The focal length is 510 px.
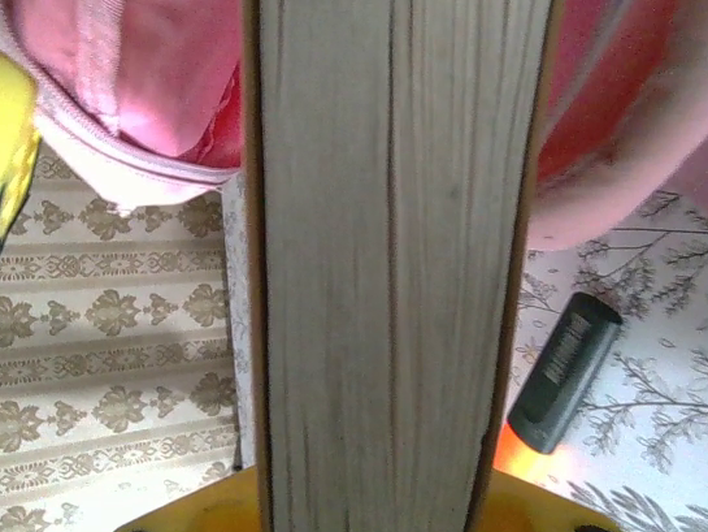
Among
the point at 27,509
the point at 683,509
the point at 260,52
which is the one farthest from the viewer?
the point at 27,509

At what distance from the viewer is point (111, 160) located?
19.2 centimetres

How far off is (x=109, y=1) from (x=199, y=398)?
2.352 ft

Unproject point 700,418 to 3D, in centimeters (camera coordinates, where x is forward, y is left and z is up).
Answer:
(17.9, -12.5, -5.5)

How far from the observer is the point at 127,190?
0.696ft

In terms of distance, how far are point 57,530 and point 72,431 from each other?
0.133m

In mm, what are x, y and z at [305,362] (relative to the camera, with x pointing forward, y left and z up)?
(49, 5, -9)

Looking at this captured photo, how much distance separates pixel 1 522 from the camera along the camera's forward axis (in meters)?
0.652

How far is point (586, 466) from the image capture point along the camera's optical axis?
0.729 feet

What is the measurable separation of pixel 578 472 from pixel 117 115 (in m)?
0.240

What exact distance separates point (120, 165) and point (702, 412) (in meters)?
0.234

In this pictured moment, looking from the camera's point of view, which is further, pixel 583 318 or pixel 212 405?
pixel 212 405

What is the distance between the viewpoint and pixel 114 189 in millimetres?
211

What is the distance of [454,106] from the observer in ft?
0.150

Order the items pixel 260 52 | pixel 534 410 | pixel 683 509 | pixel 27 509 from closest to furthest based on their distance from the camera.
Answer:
pixel 260 52 < pixel 683 509 < pixel 534 410 < pixel 27 509

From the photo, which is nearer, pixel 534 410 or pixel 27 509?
pixel 534 410

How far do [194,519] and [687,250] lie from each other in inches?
7.36

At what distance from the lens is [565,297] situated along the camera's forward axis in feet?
0.752

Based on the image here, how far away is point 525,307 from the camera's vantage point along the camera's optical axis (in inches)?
9.87

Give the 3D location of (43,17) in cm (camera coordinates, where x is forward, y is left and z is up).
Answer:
(15.2, 9.3, 7.4)

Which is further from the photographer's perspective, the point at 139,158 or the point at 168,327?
the point at 168,327

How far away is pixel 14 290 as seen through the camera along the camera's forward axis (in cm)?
68.3

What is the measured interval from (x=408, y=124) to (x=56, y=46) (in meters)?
0.159
